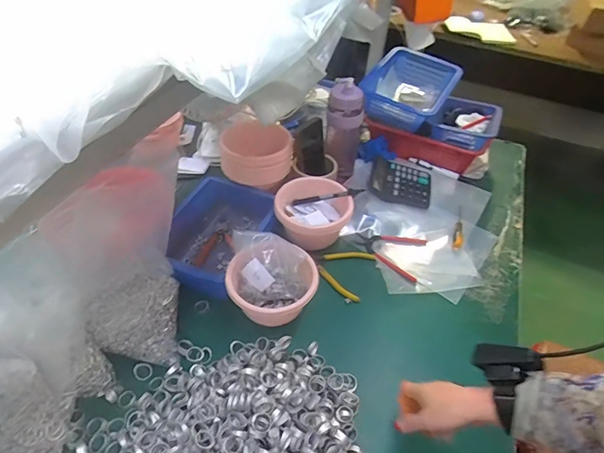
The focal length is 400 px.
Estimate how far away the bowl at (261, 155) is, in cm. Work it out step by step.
Edges: (219, 155), (293, 155)
Actual span across the line of sight ≈ 16.2 cm
Apparent span = 293 - 219 = 74 px
Distance from the camera = focal length × actual span / apparent span = 400 × 16.2 / 74 = 87.6 cm
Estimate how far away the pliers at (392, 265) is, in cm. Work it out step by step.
Edges: (356, 234), (417, 282)
Actual span across the line of sight ≈ 16.2 cm
Apparent span = √((417 - 356)² + (282 - 234)²) = 78 px
Distance from the camera = focal length × actual span / apparent span = 400 × 16.2 / 78 = 83.1 cm
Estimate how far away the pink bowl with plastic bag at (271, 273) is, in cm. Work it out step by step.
Edges: (271, 233), (271, 327)
Actual span across the line of sight ≈ 16.2 cm
Apparent span = 327 - 233 = 94 px
Distance from the camera = focal length × actual span / apparent span = 400 × 16.2 / 94 = 68.9 cm
